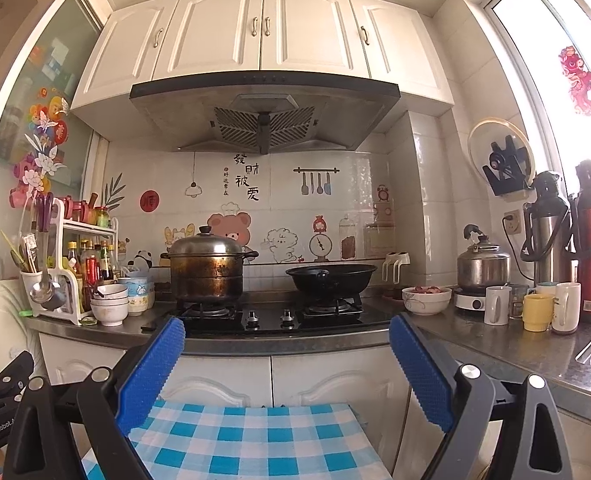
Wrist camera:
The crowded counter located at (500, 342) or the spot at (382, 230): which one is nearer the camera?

Pretty sure it's the crowded counter located at (500, 342).

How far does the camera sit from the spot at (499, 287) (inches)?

Roughly 22.3 inches from the viewpoint.

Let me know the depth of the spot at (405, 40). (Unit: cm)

Close to 89.9 centimeters.

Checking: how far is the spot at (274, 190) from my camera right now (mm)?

1191 millimeters, roughly.

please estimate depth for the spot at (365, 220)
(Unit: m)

Roughly 1.233 meters from the viewpoint.

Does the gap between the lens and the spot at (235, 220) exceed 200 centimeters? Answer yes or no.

No

